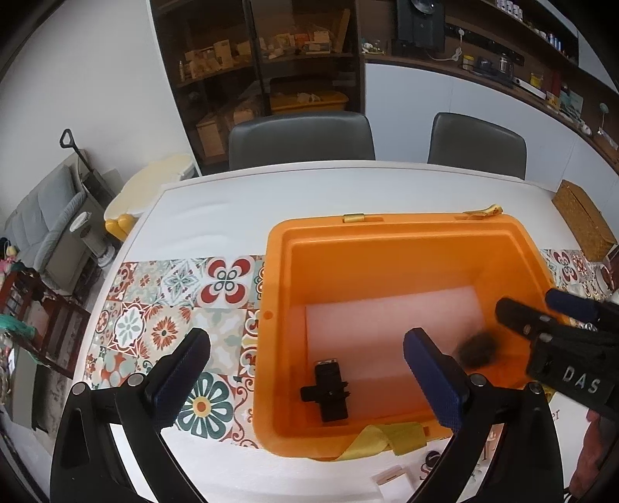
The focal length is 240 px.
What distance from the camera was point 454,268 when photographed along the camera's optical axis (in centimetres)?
25.7

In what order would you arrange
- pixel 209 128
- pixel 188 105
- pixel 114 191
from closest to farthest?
pixel 188 105 → pixel 209 128 → pixel 114 191

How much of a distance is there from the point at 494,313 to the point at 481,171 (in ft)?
1.64

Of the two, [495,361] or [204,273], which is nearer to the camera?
[495,361]

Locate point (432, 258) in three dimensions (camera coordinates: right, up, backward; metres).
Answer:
(0.141, 0.006, -0.240)

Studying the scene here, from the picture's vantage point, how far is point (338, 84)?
1099 mm

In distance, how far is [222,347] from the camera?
11.75 inches

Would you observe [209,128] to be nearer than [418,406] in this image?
No

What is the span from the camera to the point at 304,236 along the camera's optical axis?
0.727 ft

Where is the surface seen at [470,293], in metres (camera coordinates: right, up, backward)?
(0.241, -0.045, -0.288)

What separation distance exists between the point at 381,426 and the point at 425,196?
47.1cm

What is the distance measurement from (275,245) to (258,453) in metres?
0.24

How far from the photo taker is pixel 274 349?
15.0 centimetres

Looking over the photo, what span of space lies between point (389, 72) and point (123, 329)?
3.680 feet

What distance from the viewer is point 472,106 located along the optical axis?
2.268 ft

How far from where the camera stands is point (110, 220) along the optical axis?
985mm

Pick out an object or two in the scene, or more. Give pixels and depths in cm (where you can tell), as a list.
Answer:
- tiled runner [165, 308]: 34.3 cm
- black clamp-like mount [327, 390]: 20.1 cm
- wicker box [585, 220]
- orange bin [278, 271]: 18.9 cm

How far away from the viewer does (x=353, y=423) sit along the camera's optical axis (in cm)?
21.4
